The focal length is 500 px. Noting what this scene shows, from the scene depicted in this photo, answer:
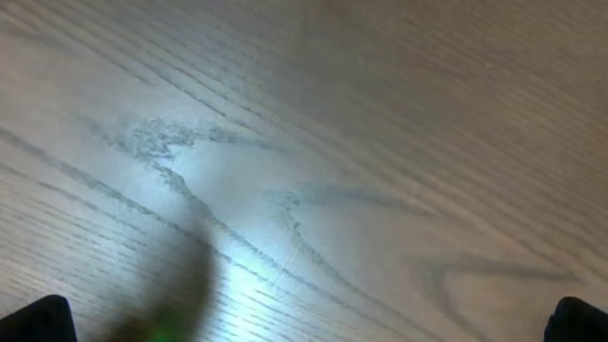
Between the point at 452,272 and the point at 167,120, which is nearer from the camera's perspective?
the point at 167,120

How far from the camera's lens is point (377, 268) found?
33.6cm

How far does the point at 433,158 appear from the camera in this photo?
0.312 meters

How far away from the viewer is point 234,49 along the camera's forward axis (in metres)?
0.288

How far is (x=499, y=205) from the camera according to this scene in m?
0.323

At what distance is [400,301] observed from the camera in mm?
345

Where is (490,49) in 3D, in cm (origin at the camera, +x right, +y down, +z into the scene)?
(11.1, -7.3, 29.0)

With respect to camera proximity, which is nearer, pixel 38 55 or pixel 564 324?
pixel 564 324

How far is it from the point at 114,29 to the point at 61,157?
0.288 feet

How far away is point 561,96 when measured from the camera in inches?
11.81

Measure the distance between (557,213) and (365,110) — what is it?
0.148 m

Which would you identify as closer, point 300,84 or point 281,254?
point 300,84

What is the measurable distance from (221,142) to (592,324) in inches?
9.81

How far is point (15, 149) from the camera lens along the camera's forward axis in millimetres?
306

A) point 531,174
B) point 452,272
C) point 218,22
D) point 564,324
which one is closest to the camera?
point 564,324

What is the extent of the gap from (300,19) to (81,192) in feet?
0.576

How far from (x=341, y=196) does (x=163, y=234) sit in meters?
0.119

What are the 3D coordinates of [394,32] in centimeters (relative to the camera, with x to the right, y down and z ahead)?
(5.3, -8.1, 28.6)

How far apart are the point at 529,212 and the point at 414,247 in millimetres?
79

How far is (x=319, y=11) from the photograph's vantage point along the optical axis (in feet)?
0.924

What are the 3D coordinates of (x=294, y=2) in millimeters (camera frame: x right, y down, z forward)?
(-6, -97, 280)

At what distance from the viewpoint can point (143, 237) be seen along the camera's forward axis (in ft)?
1.070

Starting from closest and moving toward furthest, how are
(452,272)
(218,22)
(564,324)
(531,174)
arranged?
(564,324) < (218,22) < (531,174) < (452,272)
